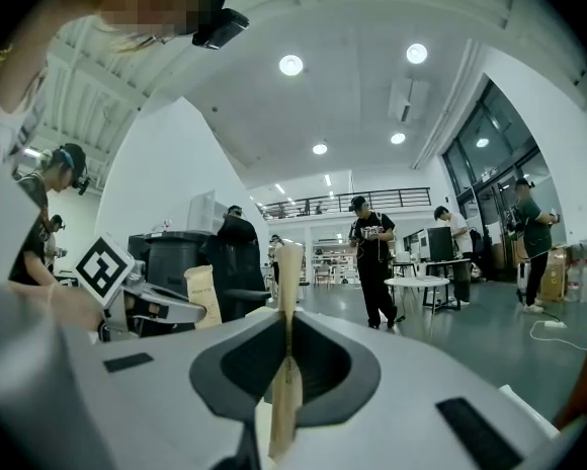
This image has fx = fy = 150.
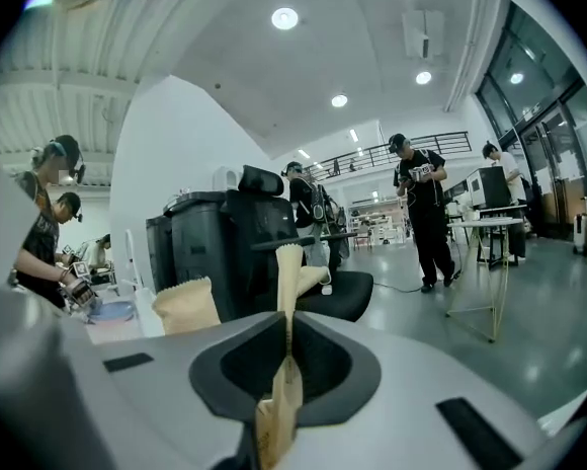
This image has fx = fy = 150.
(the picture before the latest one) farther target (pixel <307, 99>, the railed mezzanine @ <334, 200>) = the railed mezzanine @ <334, 200>
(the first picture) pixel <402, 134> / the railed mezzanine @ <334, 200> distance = 347cm
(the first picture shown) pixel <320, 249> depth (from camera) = 598cm
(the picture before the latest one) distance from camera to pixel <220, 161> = 292cm
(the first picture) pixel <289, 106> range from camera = 415cm
